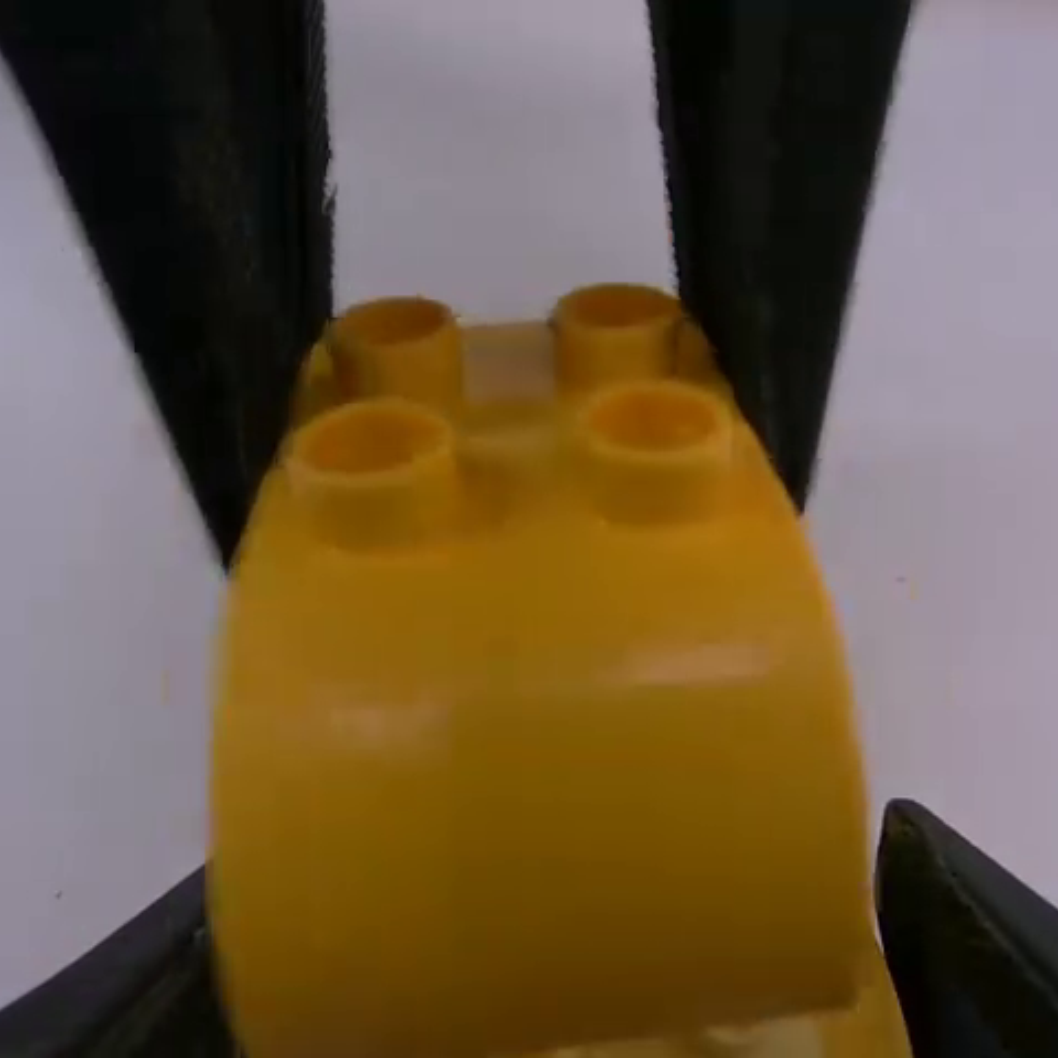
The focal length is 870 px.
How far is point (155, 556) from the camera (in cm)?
14.4
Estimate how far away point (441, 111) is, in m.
0.249
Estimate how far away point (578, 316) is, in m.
0.065
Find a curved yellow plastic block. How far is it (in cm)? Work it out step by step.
Location: (536, 787)
Endpoints: (219, 698), (838, 641)
Size in the image = √((838 - 219)² + (698 - 641)²) = 622 px
Real size ≈ 3.3 cm
Distance = focal length × real size / size in the image = 870 × 3.3 / 622 = 4.6 cm
